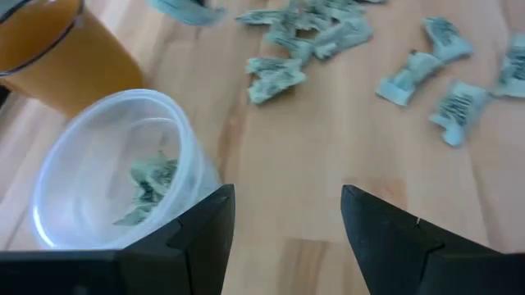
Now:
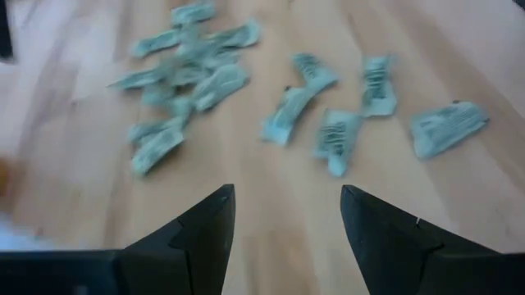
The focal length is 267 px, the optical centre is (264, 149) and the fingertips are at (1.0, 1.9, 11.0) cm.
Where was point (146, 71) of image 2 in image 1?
[272, 11]
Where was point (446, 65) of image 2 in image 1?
out of view
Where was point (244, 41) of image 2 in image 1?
out of view
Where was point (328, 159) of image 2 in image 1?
[446, 128]
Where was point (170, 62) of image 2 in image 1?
[296, 5]
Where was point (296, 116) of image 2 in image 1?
[420, 81]
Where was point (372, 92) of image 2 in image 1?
[513, 71]
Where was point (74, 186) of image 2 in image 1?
[195, 102]
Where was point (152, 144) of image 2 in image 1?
[270, 79]
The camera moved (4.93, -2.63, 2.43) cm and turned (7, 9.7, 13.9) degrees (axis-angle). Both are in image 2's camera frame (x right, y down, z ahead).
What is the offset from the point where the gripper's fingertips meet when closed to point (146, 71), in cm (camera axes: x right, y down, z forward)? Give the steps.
In image 1: (272, 11)
Lens distortion: small
Without the rotation = (272, 11) rotated by (-7, -9.7, -13.9) degrees = (199, 55)
Disparity in x = 199 - 146 = 53 px
Pixels from centre = 199 - 264 = -65 px
Depth = (focal length * move right - pixels from centre * move ahead) / disparity = (267 * 4.93 - (-65) * 2.43) / 53 = (1316.31 - (-157.95)) / 53 = 1474.26 / 53 = 27.8 cm
Right of the camera ~ -12.5 cm
Down from the camera ~ -8.3 cm
Offset = (right, down, depth) - fingertips = (-12.5, -8.3, 27.8) - (1.0, 1.9, 11.0) = (-13.5, -10.2, 16.8) cm
Between the fingers? no
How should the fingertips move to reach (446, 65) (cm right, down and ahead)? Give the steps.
In image 1: out of view, so can't triangulate
Depth by eye ~ 21.7 cm
Right of the camera ~ 15.0 cm
Down from the camera ~ -7.0 cm
Offset = (right, down, depth) - fingertips = (15.0, -7.0, 21.7) - (1.0, 1.9, 11.0) = (14.0, -8.9, 10.7) cm
Between the fingers? no
